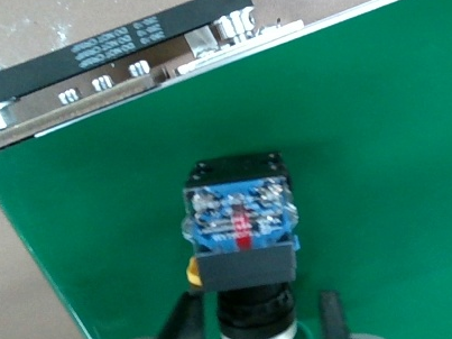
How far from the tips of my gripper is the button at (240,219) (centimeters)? 4.7 centimeters in a straight line.
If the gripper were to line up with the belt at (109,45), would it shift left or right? Left, no doubt.
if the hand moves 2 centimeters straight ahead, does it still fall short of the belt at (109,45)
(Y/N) N
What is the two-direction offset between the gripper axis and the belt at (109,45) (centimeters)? Move 5.8 centimeters to the left and 10.2 centimeters up.
